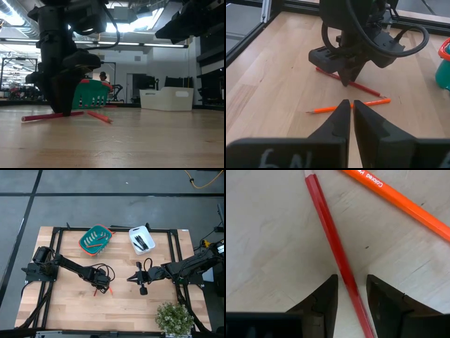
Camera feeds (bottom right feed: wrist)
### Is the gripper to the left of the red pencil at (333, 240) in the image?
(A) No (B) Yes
(A) No

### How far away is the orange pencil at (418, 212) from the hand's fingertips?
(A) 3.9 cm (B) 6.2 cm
(B) 6.2 cm

